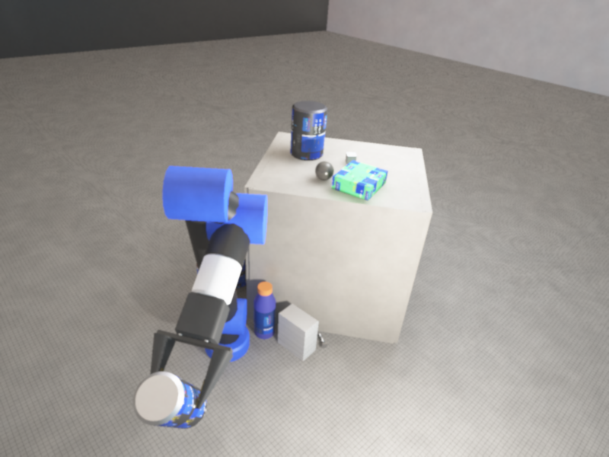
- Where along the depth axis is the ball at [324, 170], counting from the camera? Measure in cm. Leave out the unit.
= 81.2
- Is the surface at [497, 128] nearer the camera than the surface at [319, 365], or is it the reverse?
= surface at [319, 365]
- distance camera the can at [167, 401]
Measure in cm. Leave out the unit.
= 43.9
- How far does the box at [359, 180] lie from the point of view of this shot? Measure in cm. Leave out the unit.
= 78.6
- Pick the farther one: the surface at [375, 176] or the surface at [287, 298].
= surface at [287, 298]
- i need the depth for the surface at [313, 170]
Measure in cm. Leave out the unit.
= 87.4
